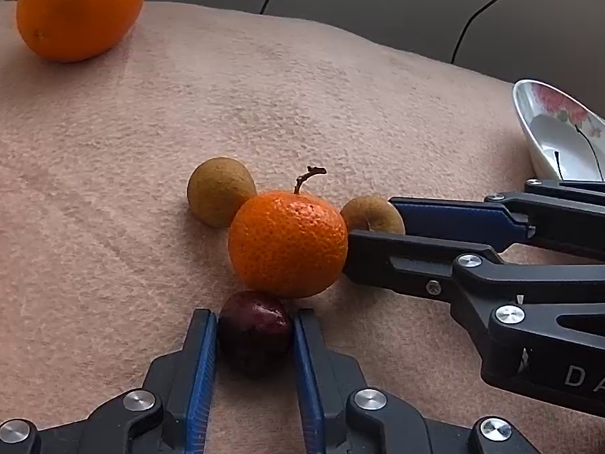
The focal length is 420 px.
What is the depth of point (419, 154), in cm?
20.5
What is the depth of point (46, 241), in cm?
12.8
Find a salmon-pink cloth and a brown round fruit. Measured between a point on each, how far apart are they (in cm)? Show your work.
Salmon-pink cloth: pixel (61, 264), depth ≈ 12.4 cm
Brown round fruit: pixel (222, 182), depth ≈ 13.9 cm
Difference in the image plane ≈ 5.9 cm
Depth difference = 13.9 - 12.4 = 1.5 cm
Distance = sqrt(difference in the image plane^2 + depth difference^2) = sqrt(5.9^2 + 1.5^2) = 6.1 cm
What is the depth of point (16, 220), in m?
0.131
